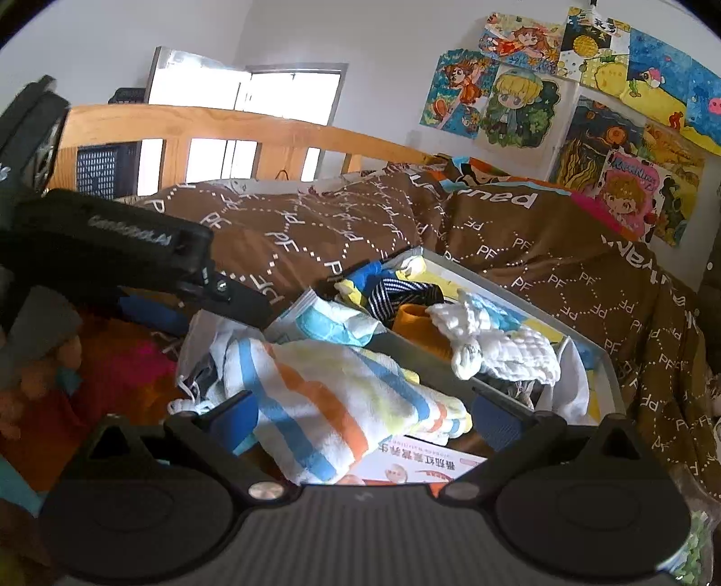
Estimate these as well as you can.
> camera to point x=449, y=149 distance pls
~1.16 m
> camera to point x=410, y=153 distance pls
~0.93 m
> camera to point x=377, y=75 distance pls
~1.24 m
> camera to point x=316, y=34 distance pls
~1.36 m
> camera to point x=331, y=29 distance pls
~1.30 m
